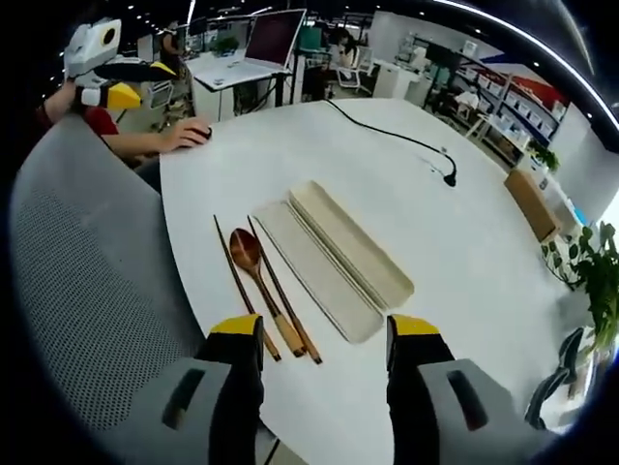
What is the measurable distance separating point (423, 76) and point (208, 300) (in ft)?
15.310

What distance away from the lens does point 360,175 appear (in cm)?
41.0

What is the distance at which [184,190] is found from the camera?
1.074 feet

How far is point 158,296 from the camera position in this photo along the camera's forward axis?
200 mm

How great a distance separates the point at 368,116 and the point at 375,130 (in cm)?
11.9

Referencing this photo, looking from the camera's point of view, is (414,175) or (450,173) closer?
(414,175)

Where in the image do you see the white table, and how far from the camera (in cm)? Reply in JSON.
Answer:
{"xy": [435, 232], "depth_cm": 34.3}

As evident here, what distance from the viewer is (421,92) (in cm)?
312.8

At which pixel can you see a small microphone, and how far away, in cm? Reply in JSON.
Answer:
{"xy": [447, 177], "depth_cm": 45.6}

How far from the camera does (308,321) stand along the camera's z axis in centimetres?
22.8

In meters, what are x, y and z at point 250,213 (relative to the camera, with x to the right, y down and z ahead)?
(-0.111, -0.022, 0.315)

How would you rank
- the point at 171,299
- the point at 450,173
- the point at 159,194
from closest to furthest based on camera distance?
the point at 171,299 → the point at 159,194 → the point at 450,173

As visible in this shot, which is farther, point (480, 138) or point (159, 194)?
point (480, 138)

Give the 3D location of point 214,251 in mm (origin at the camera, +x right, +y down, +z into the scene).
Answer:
(-151, 35, 265)

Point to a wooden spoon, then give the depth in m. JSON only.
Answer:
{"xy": [259, 287], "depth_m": 0.240}

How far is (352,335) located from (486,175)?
2.491ft

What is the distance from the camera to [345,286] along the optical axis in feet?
0.855

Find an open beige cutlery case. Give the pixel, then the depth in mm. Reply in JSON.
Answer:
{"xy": [334, 257], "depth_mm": 284}

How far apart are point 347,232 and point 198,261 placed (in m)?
0.222

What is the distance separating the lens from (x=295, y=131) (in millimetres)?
497

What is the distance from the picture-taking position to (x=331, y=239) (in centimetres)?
28.9
